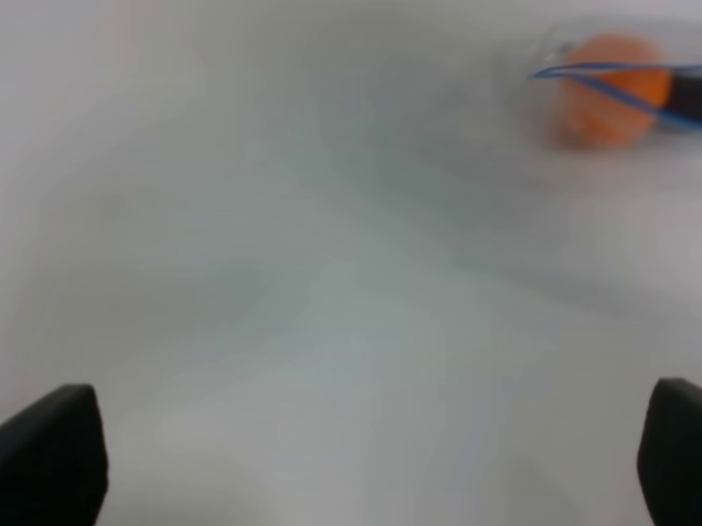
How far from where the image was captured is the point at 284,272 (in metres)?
0.430

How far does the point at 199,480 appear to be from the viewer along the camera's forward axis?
359mm

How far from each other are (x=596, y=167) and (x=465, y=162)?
93mm

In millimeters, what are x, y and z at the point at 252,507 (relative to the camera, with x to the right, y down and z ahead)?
(-51, 127, 352)

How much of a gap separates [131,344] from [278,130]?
0.191 meters

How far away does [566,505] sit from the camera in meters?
0.356

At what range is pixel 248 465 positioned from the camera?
36.4 cm

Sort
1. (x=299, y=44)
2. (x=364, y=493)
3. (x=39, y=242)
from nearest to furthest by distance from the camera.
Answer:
(x=364, y=493) < (x=39, y=242) < (x=299, y=44)

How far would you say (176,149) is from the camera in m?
0.484

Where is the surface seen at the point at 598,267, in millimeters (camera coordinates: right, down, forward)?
(160, 3, 437)

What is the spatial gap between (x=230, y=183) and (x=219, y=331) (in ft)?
0.377

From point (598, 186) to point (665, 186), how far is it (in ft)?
0.151

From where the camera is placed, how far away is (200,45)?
543 mm

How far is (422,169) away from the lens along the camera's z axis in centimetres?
47.9

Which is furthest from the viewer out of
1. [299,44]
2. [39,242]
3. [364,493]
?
[299,44]

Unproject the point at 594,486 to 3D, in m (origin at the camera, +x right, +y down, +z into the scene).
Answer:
(0.129, 0.119, 0.362)

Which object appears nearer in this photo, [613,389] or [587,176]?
[613,389]

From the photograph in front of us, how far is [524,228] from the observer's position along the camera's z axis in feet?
1.484

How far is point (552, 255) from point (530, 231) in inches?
0.88

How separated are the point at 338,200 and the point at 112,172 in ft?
0.524

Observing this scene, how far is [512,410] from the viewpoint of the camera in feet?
1.258

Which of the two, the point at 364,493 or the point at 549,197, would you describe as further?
the point at 549,197
